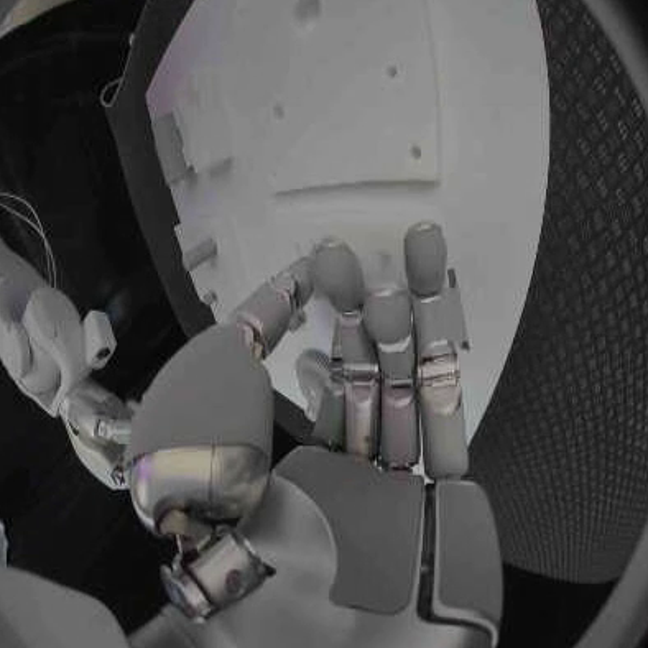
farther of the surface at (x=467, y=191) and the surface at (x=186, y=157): the surface at (x=186, y=157)
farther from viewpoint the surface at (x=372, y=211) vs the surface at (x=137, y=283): the surface at (x=137, y=283)
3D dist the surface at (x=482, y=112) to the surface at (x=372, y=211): 6.9 centimeters
